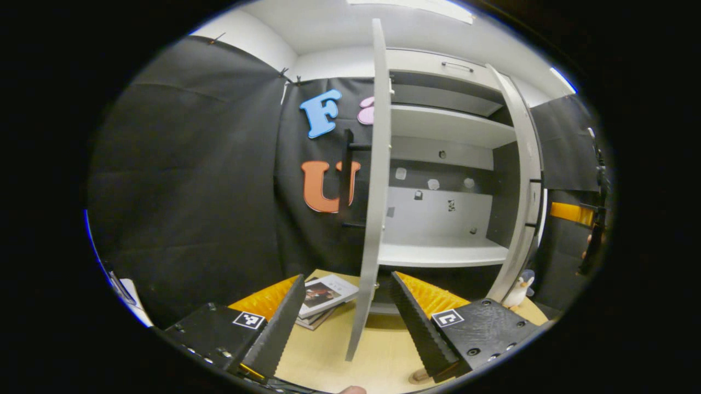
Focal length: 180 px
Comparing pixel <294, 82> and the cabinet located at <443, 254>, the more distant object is pixel <294, 82>.
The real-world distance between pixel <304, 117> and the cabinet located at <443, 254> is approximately 42.0 inches.
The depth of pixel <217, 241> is 23.0 inches.
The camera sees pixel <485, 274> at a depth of 18.0 inches.
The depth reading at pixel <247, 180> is 28.9 inches.
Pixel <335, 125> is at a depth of 36.3 inches.
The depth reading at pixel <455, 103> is 19.7 inches.
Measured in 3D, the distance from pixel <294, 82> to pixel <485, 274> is 64.0 inches.
